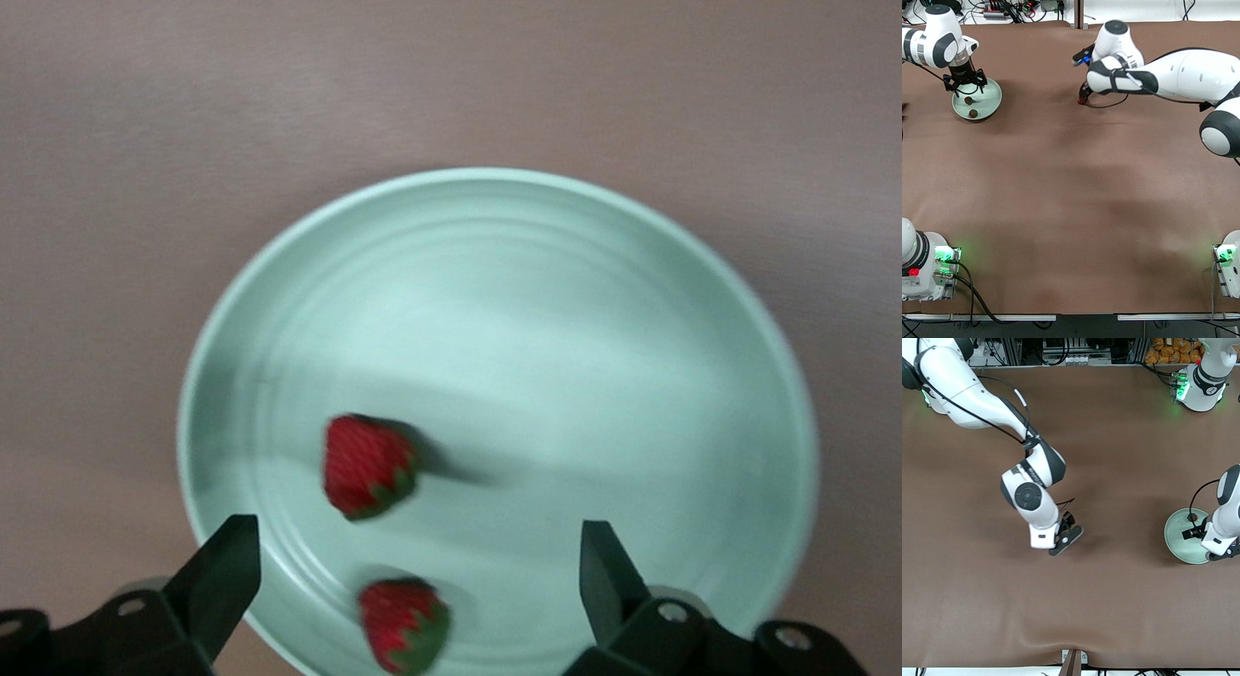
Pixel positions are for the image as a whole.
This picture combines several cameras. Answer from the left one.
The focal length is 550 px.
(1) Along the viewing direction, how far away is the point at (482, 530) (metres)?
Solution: 0.203 metres
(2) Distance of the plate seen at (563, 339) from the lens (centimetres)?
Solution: 18.1 centimetres
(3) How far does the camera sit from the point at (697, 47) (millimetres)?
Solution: 158 millimetres
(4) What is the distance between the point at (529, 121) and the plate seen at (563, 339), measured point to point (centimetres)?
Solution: 7.0 centimetres
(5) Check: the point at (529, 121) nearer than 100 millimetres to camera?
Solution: No
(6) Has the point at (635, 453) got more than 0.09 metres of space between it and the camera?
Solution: Yes
